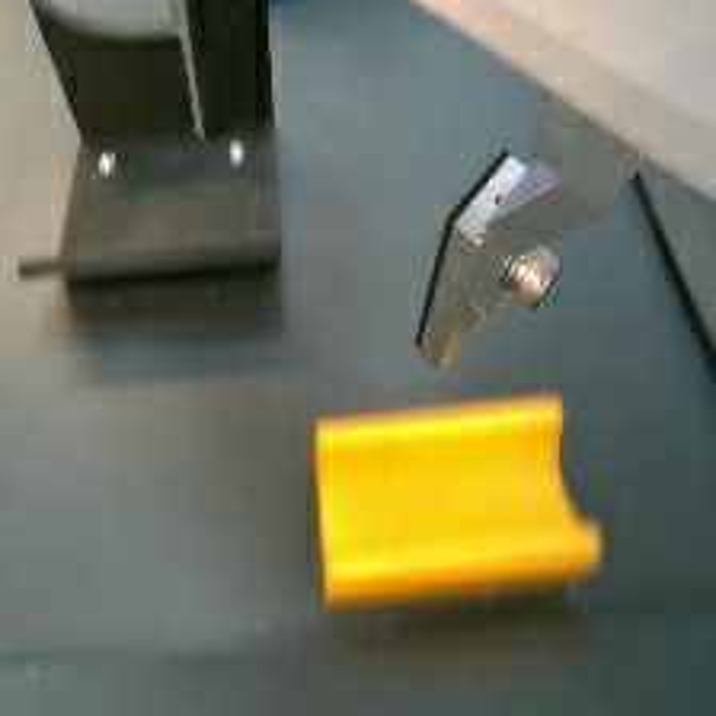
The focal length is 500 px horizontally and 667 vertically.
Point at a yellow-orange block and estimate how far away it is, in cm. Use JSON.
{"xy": [458, 500], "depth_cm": 19.6}
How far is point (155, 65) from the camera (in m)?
0.276
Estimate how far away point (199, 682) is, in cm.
17.4
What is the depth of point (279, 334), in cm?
25.2
